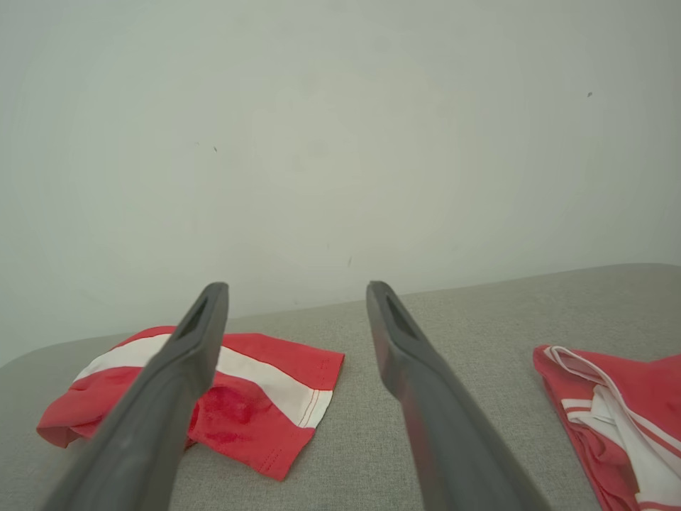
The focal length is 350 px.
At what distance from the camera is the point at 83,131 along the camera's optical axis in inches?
22.03

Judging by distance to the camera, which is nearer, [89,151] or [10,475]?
[10,475]

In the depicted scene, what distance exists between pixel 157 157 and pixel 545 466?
640 mm

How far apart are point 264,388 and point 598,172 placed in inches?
22.59

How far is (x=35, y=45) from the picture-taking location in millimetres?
504

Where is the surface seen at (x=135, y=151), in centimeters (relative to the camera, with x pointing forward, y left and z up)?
(57.0, 35.4, 18.0)

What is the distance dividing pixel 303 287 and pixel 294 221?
12.9 cm

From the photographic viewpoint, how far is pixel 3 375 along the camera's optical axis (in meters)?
0.469

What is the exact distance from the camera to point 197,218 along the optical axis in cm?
61.3

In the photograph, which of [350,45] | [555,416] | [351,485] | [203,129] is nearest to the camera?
[351,485]

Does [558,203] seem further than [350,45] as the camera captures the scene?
Yes

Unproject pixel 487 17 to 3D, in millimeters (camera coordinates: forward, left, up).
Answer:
(484, -200, 323)

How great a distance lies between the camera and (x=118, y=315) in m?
0.707

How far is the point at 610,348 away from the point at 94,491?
39.3 centimetres

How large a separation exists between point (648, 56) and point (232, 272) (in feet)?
2.343

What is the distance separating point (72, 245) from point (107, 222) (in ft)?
0.345

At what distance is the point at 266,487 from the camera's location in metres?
0.247

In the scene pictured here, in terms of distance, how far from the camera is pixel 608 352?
32.1 centimetres

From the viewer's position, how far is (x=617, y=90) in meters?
0.510

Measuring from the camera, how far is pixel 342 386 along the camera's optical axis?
1.070 ft

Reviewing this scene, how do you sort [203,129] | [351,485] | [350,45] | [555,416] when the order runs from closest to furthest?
1. [351,485]
2. [555,416]
3. [350,45]
4. [203,129]

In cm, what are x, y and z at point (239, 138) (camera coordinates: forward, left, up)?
(55.6, 16.4, 19.0)
